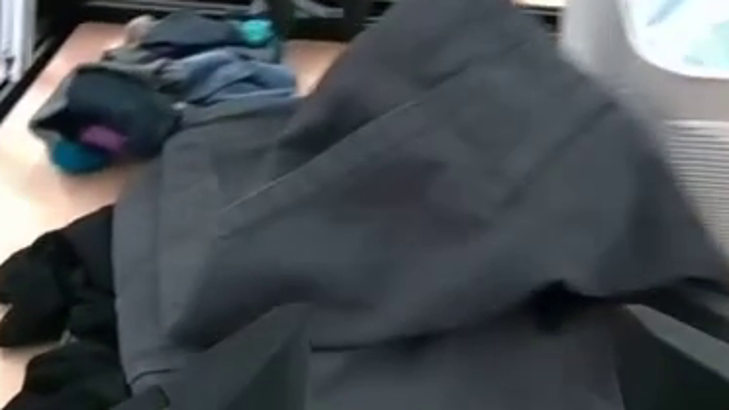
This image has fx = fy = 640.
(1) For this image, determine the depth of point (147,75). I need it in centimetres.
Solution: The camera is 54.0 centimetres from point (147,75).
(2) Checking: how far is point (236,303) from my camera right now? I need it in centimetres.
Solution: Maybe 33.3 centimetres.
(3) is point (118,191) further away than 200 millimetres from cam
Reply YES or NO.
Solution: YES
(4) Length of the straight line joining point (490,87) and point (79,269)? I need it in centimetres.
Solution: Somewhere around 29.5 centimetres.
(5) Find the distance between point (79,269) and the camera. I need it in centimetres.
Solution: Roughly 41.8 centimetres.
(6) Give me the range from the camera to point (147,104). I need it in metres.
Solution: About 0.524 metres from the camera.
